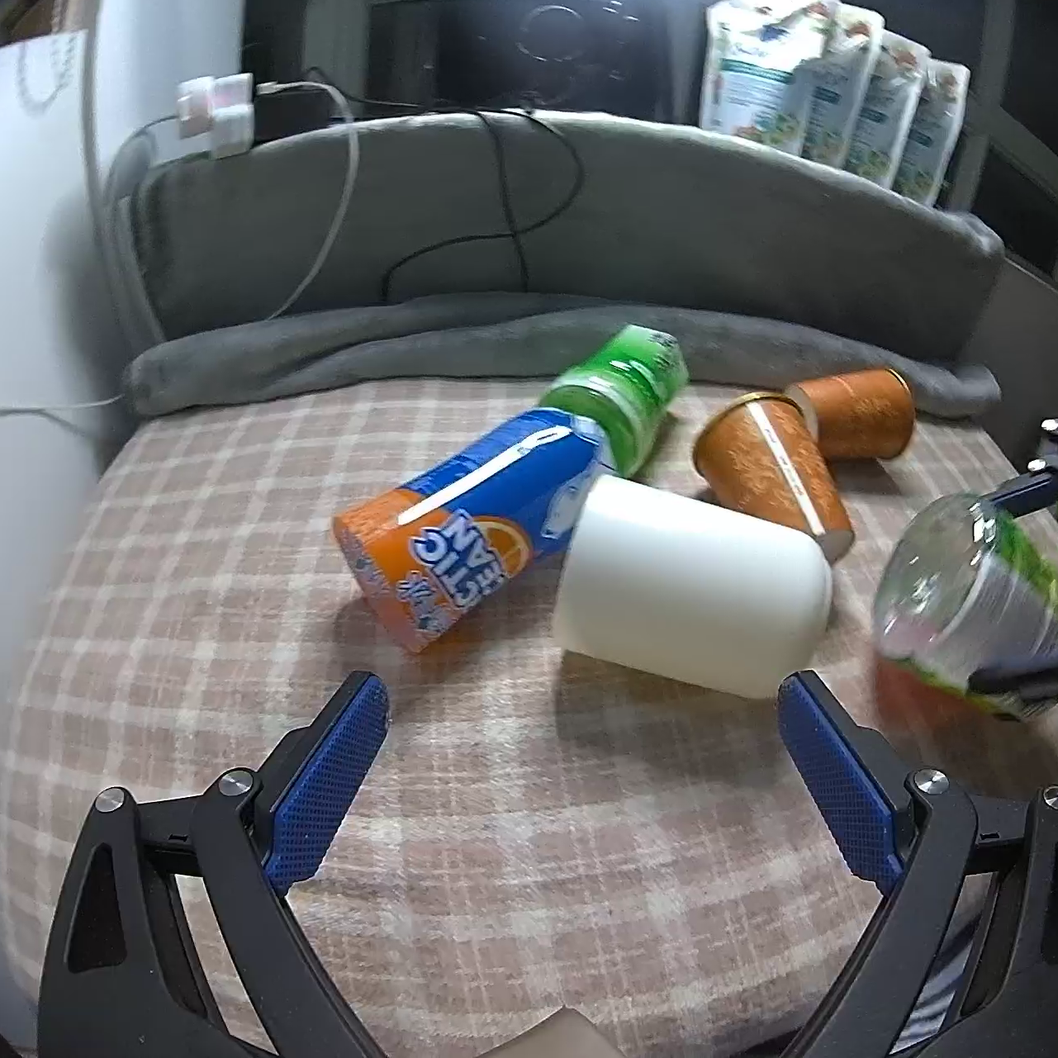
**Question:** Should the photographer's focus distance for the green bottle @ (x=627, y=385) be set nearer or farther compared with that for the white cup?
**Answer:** Farther.

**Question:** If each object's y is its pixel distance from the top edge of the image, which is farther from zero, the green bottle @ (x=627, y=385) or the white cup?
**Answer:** The white cup.

